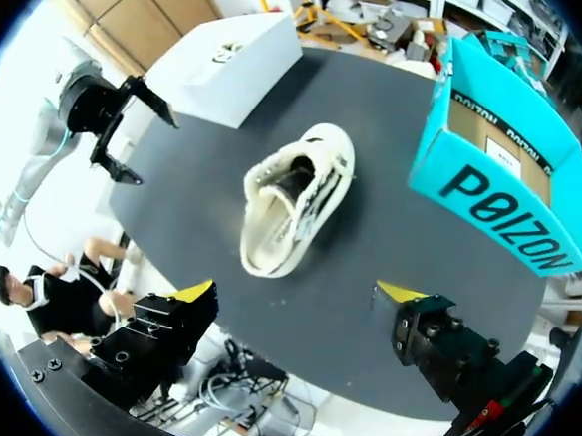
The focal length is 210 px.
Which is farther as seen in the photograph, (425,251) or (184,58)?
(184,58)

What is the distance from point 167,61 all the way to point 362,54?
5.256 ft

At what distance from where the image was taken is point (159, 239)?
0.40m

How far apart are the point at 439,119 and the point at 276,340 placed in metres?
0.38

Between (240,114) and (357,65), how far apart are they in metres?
0.31

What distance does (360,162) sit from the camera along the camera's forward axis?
33.3 centimetres

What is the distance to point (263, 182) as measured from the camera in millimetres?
276

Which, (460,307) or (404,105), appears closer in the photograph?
(460,307)

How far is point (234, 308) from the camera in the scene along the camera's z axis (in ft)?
1.07

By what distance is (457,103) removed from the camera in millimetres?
301

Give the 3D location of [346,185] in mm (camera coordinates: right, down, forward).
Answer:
(82, -48, 305)

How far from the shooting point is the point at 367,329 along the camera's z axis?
0.27 metres

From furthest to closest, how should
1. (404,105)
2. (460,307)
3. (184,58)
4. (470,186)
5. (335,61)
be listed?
(184,58), (335,61), (404,105), (460,307), (470,186)

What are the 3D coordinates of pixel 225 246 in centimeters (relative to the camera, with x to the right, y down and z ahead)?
(-11.4, 5.0, 35.7)

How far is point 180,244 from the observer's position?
0.38 m

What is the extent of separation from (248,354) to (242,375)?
141mm

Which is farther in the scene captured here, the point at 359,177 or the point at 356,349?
the point at 359,177

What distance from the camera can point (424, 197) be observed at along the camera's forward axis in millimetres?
292

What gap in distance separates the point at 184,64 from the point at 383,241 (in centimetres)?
73.0

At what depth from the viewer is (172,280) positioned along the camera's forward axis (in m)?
0.37

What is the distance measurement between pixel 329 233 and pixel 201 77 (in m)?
0.62

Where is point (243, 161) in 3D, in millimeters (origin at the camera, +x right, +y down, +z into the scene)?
(-92, -108, 391)

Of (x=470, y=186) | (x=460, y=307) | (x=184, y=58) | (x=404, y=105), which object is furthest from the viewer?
(x=184, y=58)
